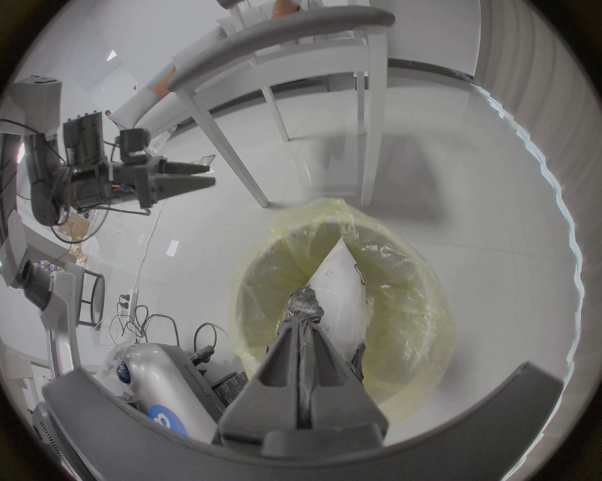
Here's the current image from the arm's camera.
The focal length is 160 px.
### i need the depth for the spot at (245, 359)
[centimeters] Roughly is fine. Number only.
15

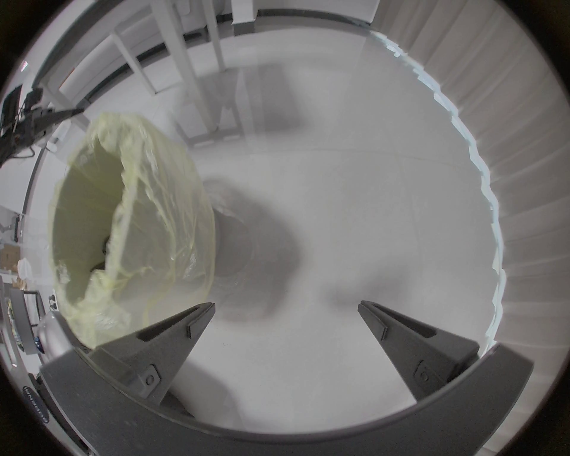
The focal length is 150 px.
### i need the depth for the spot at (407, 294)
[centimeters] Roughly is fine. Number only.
30

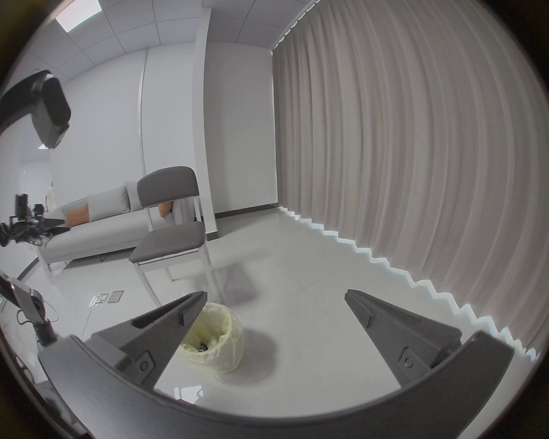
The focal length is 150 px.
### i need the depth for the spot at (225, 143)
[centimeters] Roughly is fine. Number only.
199

